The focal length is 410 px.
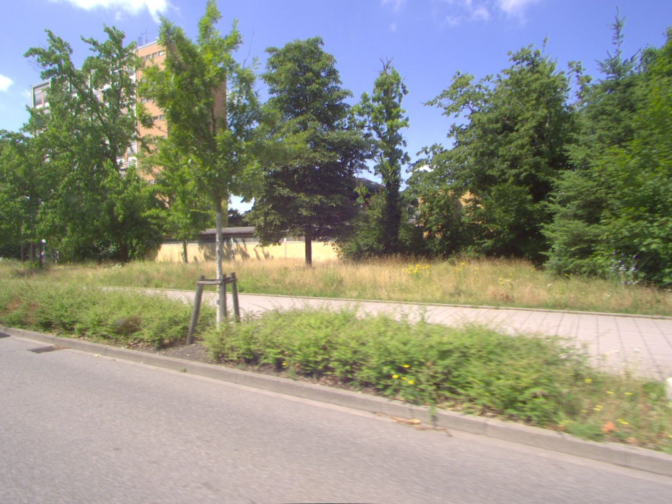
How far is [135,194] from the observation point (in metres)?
23.8

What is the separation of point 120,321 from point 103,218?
20951mm

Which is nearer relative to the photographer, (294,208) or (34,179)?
(294,208)

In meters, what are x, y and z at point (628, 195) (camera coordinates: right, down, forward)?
(7.53, -1.39, 10.80)

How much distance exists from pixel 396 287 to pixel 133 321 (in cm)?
755

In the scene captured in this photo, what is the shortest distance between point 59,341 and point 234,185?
459 centimetres

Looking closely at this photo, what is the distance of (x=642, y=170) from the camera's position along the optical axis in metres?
12.2

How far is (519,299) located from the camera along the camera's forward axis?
10.1 m

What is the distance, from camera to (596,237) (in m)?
12.8

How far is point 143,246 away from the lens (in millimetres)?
38334

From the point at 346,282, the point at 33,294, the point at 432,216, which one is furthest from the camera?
the point at 432,216

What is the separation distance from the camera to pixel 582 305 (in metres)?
9.12

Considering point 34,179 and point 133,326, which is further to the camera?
point 34,179

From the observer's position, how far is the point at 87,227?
82.1 ft

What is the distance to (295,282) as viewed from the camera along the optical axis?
14432 millimetres

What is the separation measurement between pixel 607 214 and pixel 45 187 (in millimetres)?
27895

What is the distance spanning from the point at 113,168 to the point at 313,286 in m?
16.9

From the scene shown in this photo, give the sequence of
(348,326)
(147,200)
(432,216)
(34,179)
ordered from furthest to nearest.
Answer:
(34,179) → (147,200) → (432,216) → (348,326)

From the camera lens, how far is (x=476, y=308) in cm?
983

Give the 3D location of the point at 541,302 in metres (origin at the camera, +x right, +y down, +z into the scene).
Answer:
(4.75, 1.13, 9.63)

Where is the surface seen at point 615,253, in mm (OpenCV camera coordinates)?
(6555, 44, 9806)

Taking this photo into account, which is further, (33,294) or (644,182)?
(644,182)

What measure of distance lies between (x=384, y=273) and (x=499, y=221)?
6.44 meters
